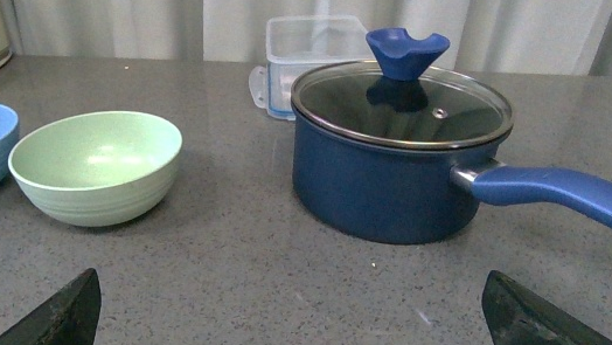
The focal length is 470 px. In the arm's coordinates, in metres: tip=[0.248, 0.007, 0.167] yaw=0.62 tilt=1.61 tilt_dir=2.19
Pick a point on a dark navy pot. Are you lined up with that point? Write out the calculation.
Dark navy pot: at (398, 153)
Spot straight below the gripper: below the image
Gap right in the image: about 0.090 m
Gap up in the image: about 0.196 m
Image right, in the arm's axes = (cos(yaw), sin(yaw)) = (cos(0.62), sin(0.62)) = (0.814, 0.581)
Image up, in the arm's axes = (-sin(yaw), cos(yaw)) = (-0.581, 0.814)
Move = gap right * image right + gap up * image up = 0.090 * (0.814, 0.581) + 0.196 * (-0.581, 0.814) = (-0.041, 0.212) m
Target = tip + move = (0.248, 0.007) + (-0.041, 0.212) = (0.207, 0.219) m
Length of the move = sqrt((-0.041)^2 + 0.212^2) = 0.216 m
Lined up (within 0.02 m)? 0.216 >= 0.02, so no
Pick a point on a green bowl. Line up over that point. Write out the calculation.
Green bowl: at (96, 167)
Spot straight below the gripper: below the image
Gap right in the image: about -0.147 m
Gap up in the image: about 0.299 m
Image right, in the arm's axes = (cos(yaw), sin(yaw)) = (cos(0.62), sin(0.62)) = (0.814, 0.581)
Image up, in the arm's axes = (-sin(yaw), cos(yaw)) = (-0.581, 0.814)
Move = gap right * image right + gap up * image up = -0.147 * (0.814, 0.581) + 0.299 * (-0.581, 0.814) = (-0.293, 0.158) m
Target = tip + move = (0.248, 0.007) + (-0.293, 0.158) = (-0.045, 0.165) m
Length of the move = sqrt((-0.293)^2 + 0.158^2) = 0.333 m
Already lined up (within 0.02 m)? 0.333 >= 0.02, so no
